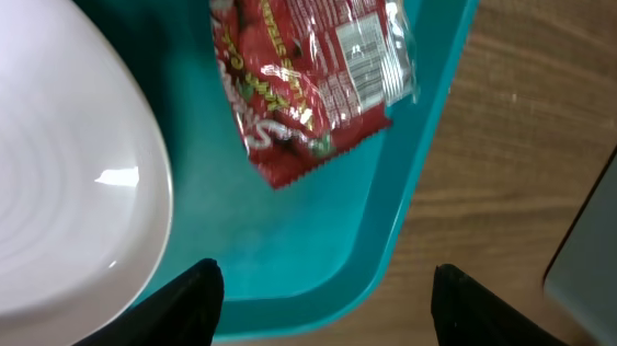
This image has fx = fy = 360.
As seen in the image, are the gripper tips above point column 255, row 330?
yes
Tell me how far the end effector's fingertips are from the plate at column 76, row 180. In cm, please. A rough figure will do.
11
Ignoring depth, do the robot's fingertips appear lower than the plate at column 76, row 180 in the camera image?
yes
